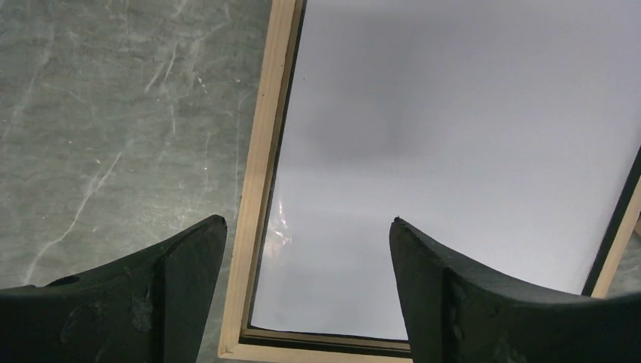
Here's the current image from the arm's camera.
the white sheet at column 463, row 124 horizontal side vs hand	right
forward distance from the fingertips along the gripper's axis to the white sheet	124mm
